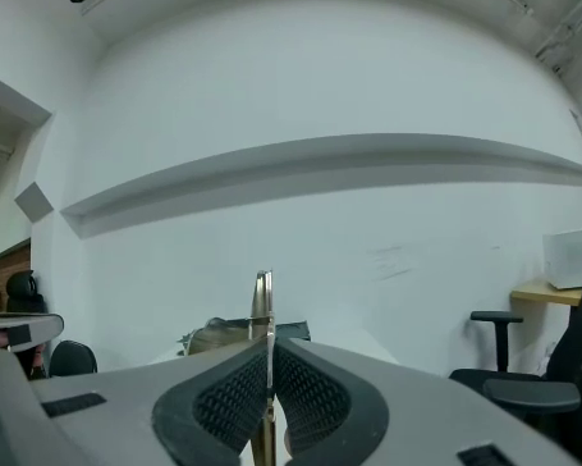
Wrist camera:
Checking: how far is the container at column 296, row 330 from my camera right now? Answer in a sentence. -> I'd estimate 63.7 cm.
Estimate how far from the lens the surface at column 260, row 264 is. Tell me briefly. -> 76.4 cm or so.
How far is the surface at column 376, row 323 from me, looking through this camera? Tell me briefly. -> Looks like 71.4 cm.
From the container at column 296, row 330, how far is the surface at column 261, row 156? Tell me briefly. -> Around 68.0 cm.
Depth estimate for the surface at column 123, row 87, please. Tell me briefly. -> Roughly 79.0 cm.
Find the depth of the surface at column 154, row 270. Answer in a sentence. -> I'd say 77.1 cm.
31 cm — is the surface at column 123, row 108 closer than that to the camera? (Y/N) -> N
